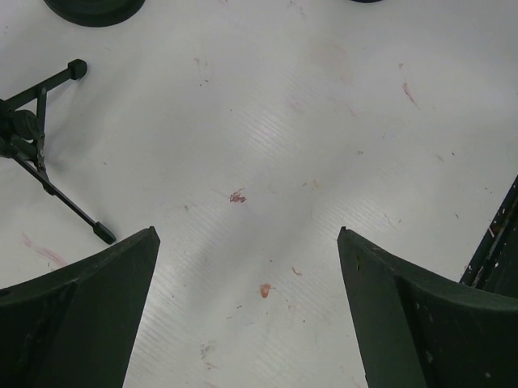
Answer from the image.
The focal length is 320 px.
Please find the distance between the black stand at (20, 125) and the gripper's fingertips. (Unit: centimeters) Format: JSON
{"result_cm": 19.5}
